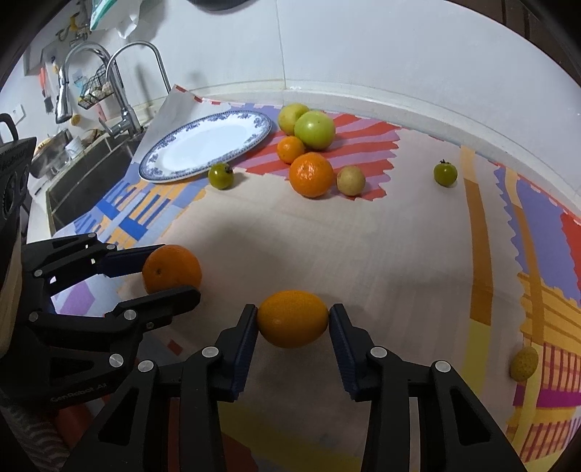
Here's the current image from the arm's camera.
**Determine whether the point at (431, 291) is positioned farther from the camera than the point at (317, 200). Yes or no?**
no

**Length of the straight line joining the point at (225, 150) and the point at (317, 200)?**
6.3 inches

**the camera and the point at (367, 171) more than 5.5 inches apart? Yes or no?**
yes

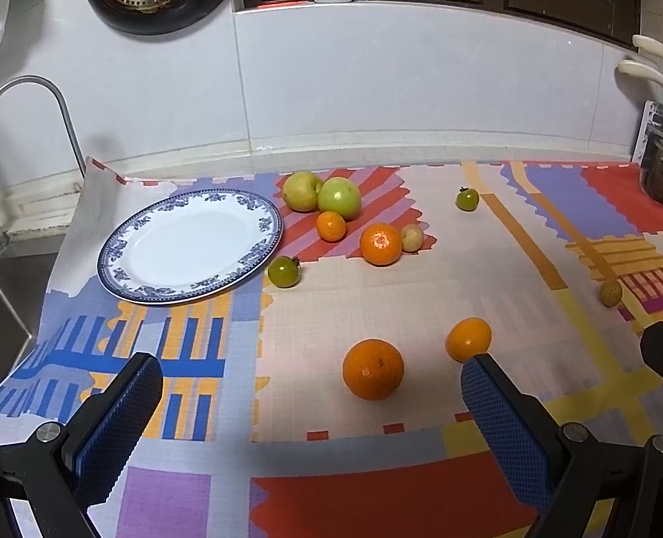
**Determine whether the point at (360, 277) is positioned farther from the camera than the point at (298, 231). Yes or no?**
no

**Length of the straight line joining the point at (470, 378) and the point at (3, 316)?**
21.1 inches

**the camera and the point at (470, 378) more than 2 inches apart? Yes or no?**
yes

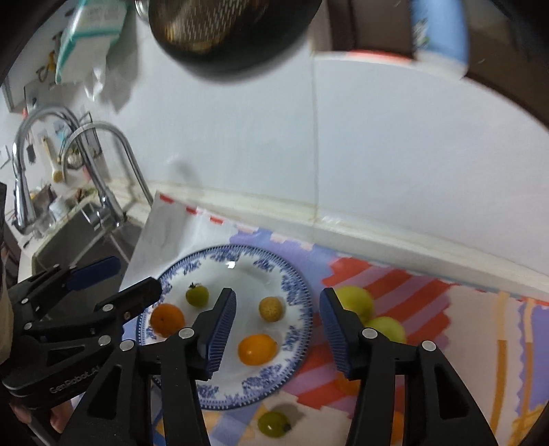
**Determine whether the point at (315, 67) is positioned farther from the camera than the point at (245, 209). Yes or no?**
no

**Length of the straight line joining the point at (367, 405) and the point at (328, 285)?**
8.5 inches

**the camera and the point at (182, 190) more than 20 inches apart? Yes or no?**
no

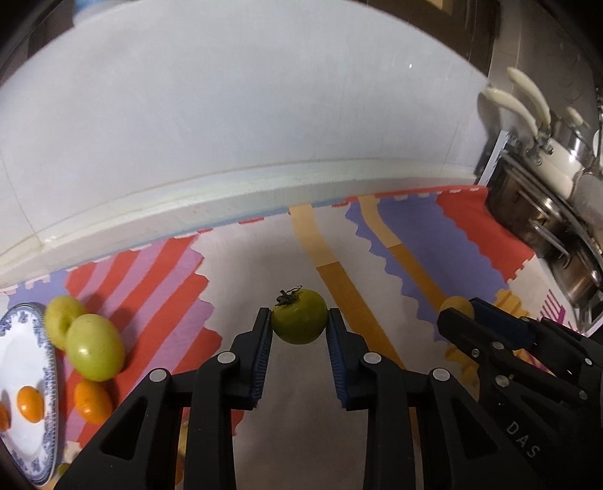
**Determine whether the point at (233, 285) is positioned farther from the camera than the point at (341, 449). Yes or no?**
yes

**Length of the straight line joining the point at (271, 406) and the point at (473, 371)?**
6.9 inches

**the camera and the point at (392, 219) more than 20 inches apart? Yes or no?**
no

